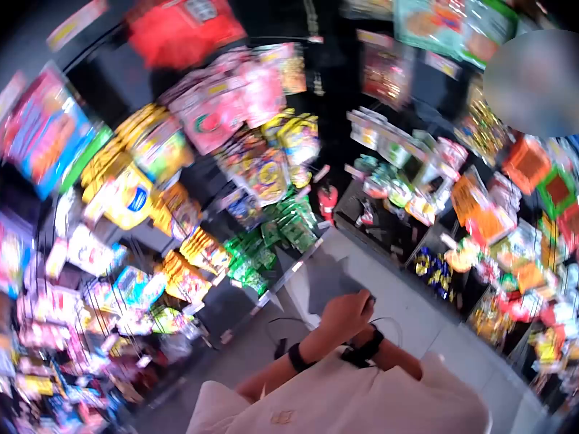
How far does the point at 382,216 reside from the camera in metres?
1.51

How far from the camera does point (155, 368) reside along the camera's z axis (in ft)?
4.04

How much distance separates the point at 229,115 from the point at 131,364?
141.4 cm

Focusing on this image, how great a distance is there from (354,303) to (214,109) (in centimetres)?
65.7

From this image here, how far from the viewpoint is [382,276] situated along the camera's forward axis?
56.38 inches

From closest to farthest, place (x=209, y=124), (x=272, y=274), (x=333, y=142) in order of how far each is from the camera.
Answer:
1. (x=209, y=124)
2. (x=272, y=274)
3. (x=333, y=142)

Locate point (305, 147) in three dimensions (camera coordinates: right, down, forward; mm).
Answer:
(67, -301, 928)

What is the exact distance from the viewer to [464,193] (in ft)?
2.36

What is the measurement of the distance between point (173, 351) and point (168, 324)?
0.47 metres

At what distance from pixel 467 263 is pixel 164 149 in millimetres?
1493

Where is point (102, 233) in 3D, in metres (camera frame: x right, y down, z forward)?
(-0.641, 0.043, 0.564)

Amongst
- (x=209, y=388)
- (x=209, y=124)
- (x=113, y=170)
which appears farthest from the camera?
(x=209, y=124)

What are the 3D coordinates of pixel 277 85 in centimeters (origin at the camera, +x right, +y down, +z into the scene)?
(-3.8, -45.5, 67.0)

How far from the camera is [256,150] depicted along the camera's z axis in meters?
0.90

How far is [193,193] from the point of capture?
932 millimetres

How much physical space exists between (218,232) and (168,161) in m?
0.78

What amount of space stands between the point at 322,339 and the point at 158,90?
2.761ft

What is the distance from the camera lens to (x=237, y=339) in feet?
4.43

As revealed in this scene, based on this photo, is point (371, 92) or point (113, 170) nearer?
point (113, 170)

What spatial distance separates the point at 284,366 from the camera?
0.36m

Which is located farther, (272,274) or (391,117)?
(272,274)

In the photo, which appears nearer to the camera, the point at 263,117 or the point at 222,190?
the point at 263,117

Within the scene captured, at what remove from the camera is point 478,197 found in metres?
0.57
